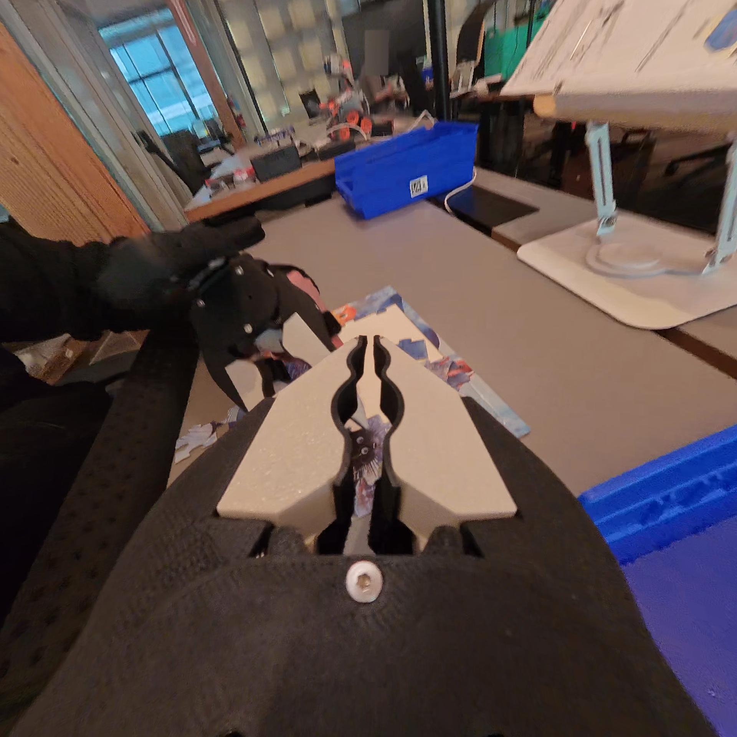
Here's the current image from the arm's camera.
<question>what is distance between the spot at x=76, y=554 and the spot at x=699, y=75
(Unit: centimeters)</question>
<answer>60.4</answer>
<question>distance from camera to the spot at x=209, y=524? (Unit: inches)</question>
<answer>2.4</answer>
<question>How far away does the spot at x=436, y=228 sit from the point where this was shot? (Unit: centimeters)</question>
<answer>58.6</answer>
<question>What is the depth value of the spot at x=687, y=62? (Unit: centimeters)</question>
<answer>24.5</answer>
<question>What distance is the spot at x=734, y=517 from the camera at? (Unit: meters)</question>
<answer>0.185</answer>
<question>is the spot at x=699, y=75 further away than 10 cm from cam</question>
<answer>Yes.</answer>
